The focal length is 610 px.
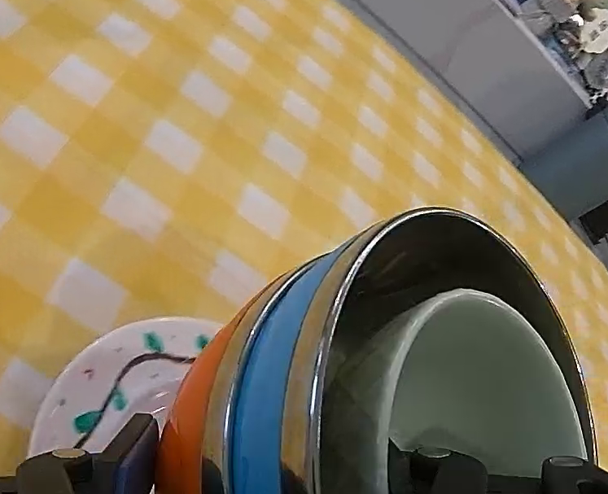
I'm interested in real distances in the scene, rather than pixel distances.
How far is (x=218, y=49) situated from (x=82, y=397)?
240 millimetres

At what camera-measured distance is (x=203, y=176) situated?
0.980 ft

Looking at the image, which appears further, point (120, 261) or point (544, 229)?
point (544, 229)

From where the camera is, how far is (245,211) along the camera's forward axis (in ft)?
1.003

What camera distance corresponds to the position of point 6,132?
0.761 ft

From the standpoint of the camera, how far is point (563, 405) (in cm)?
16.5

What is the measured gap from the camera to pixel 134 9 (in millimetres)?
327

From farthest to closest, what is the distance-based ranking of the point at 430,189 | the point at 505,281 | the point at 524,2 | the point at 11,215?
the point at 524,2 → the point at 430,189 → the point at 11,215 → the point at 505,281

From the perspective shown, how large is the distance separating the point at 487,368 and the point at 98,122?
203 mm

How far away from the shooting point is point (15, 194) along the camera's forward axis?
22.2 cm

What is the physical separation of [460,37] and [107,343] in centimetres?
158.8

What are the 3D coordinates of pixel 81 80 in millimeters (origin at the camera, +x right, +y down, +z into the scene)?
(-107, -82, 274)

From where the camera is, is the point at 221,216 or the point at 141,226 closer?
the point at 141,226

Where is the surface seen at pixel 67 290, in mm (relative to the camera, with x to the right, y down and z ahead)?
(-91, 16, 220)

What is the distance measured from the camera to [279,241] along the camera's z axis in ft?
1.022

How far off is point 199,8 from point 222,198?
151 millimetres

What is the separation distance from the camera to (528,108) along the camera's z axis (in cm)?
168.9

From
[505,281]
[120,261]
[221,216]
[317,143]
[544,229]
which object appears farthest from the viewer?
[544,229]

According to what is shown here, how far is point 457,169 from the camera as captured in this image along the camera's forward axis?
50.2 cm

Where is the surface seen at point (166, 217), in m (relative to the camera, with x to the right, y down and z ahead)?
(-0.062, -0.014, 0.270)

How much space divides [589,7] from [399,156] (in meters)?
1.546

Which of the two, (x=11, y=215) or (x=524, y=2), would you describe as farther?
(x=524, y=2)

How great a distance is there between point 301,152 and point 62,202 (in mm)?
165
